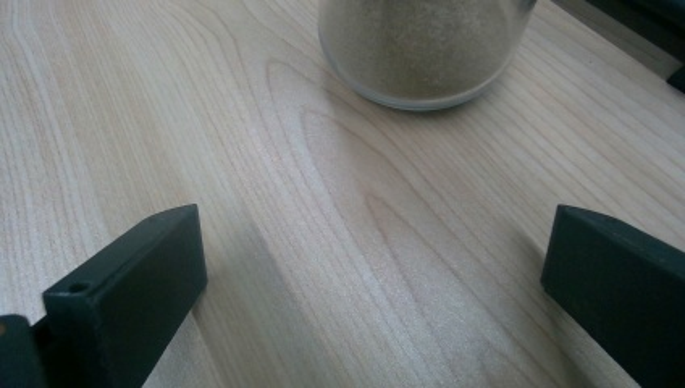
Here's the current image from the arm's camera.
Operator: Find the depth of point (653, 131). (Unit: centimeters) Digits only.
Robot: 14.6
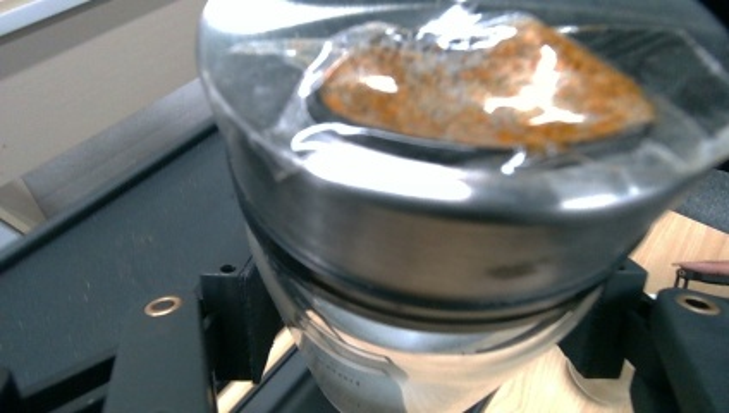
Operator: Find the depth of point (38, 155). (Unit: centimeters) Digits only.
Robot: 124.4
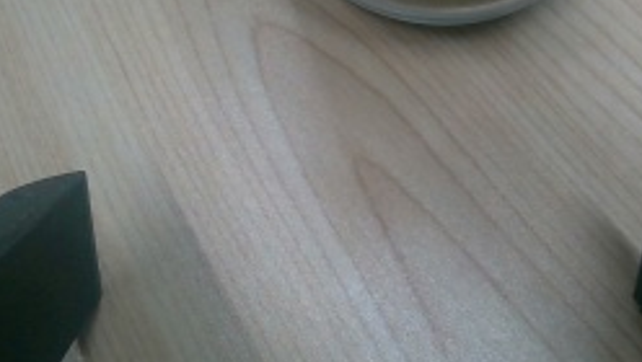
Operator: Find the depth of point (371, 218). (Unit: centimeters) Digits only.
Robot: 12.3
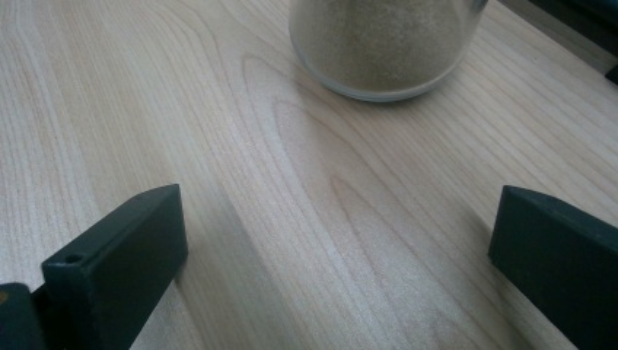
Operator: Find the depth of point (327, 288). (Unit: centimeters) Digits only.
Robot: 10.9
